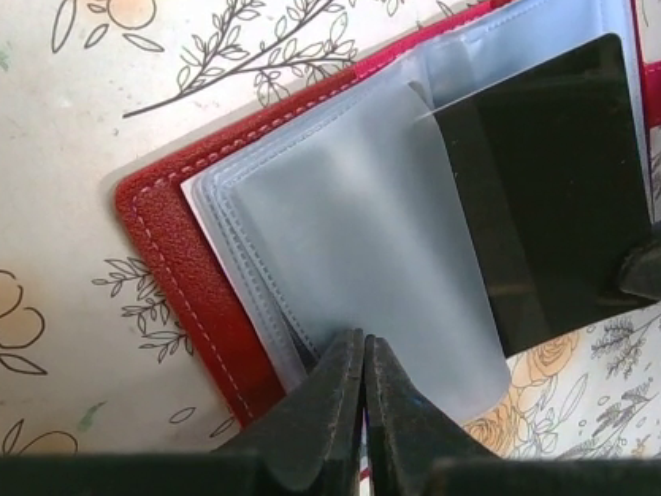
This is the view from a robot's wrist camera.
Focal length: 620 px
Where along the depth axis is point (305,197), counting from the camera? 13.9 cm
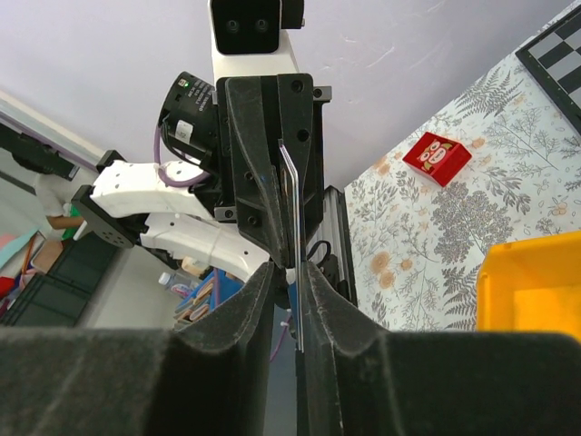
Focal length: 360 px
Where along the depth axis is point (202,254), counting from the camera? 53.5 cm
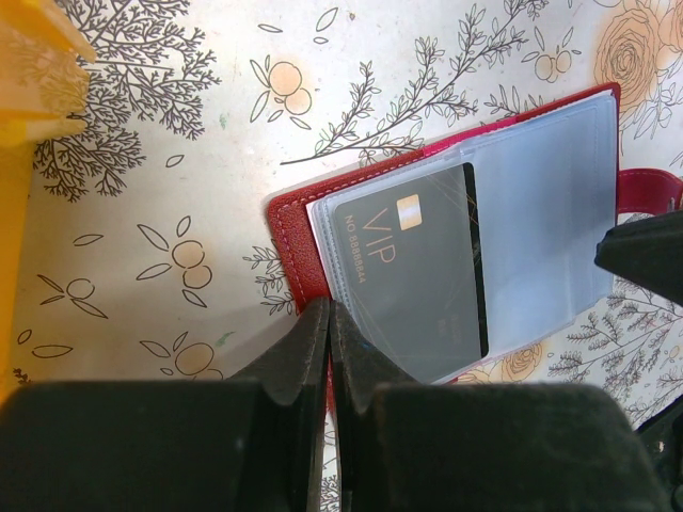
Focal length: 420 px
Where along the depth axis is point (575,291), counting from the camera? 20.1 cm
